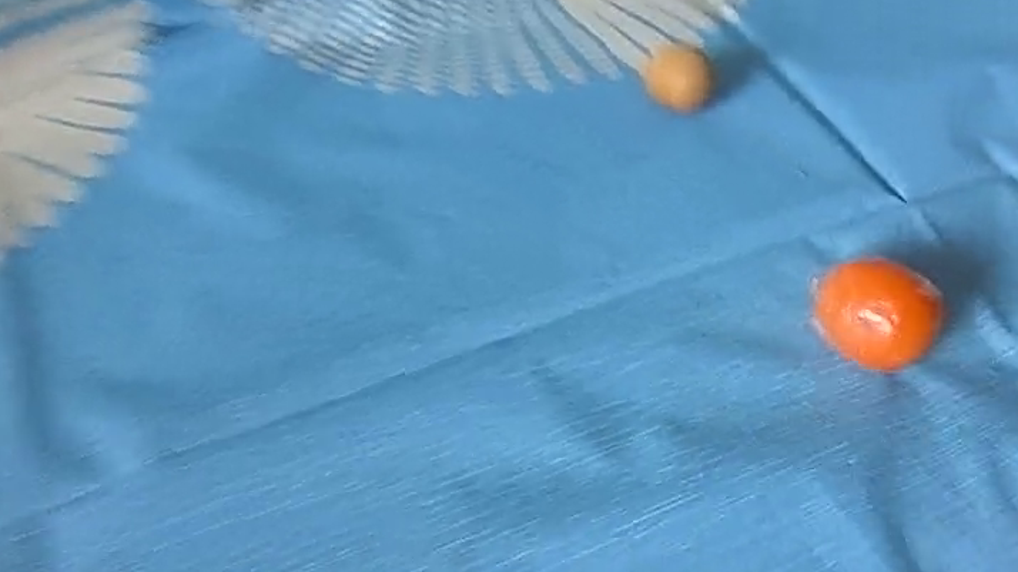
If you stretched a string from the blue sheet at (344,388) straight to the orange fruit at (874,311), how long would it be?
16.6 centimeters
how wide the orange fruit at (874,311) is?
4.0 centimeters
